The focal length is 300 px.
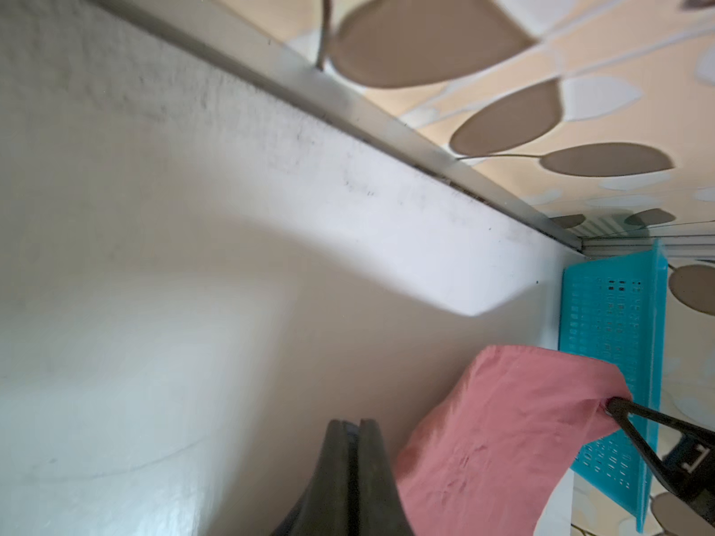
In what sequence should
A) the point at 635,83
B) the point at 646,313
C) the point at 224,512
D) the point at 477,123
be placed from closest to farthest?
the point at 224,512
the point at 635,83
the point at 477,123
the point at 646,313

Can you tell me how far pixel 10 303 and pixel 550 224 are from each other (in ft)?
1.846

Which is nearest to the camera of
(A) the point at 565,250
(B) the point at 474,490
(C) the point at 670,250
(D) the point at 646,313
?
(B) the point at 474,490

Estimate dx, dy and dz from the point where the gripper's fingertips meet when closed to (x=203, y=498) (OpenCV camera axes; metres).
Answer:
(-0.063, 0.040, 0.031)

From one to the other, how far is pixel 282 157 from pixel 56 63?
7.7 cm

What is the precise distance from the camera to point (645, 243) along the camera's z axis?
54.4cm

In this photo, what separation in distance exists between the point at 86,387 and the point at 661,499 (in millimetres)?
845

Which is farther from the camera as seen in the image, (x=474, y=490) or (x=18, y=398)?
(x=474, y=490)

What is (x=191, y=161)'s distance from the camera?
11.6 centimetres

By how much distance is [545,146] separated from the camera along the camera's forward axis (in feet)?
0.816

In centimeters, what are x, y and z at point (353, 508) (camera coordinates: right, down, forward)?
(-0.1, 5.0, 6.6)

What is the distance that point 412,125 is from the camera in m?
0.229

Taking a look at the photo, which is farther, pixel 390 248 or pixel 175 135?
pixel 390 248

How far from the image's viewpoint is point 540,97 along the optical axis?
0.620 ft

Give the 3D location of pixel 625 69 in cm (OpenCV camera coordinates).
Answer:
(14.4, -10.0, 16.3)

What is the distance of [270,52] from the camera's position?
153 mm

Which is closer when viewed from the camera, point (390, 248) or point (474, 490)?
point (390, 248)

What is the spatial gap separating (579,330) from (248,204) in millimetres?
494

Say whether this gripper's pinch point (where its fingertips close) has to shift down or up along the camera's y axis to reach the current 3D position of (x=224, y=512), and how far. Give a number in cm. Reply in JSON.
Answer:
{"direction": "down", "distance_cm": 5.1}

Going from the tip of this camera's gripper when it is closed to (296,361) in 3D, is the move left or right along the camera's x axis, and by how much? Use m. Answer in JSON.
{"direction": "left", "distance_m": 0.029}

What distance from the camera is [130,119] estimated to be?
103 millimetres

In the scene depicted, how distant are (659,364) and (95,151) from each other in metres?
0.774

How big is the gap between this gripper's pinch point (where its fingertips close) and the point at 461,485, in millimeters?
250

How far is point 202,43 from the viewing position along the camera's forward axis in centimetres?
12.8

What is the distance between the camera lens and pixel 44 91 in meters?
0.089

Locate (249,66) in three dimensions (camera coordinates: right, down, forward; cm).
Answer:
(-5.3, -9.2, 14.4)

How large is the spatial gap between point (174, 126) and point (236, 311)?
72 mm
